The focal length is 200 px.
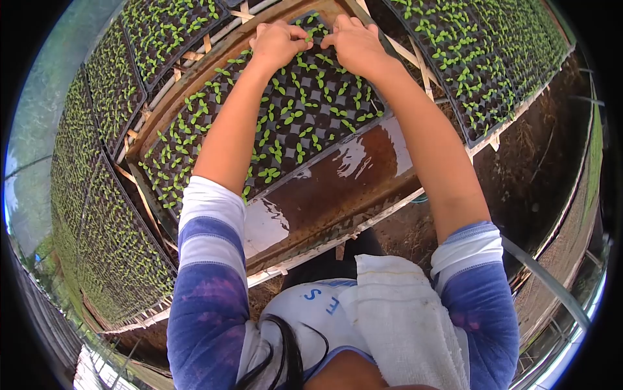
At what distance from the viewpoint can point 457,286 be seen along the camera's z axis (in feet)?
0.515

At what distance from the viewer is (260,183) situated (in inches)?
16.60

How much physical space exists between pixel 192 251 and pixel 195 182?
9.7 centimetres

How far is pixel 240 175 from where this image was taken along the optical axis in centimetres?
28.0

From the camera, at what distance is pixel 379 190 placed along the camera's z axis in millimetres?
444

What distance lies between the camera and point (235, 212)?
0.866 feet

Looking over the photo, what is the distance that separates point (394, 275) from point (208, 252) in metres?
0.222

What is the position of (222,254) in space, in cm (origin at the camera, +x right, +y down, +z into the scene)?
(-10.2, 6.8, 20.0)

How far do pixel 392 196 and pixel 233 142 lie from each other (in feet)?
1.092

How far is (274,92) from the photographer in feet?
1.180

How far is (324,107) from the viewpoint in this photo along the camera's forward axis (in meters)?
0.367

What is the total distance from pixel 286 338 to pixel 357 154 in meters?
0.375

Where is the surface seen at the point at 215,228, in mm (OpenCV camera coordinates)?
(-117, 41, 216)

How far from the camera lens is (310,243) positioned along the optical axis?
1.471ft

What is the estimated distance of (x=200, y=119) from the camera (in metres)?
0.380

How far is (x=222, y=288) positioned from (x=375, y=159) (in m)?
0.386

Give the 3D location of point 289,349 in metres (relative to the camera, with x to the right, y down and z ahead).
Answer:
(-0.022, 0.145, 0.144)

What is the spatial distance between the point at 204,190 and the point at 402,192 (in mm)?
370
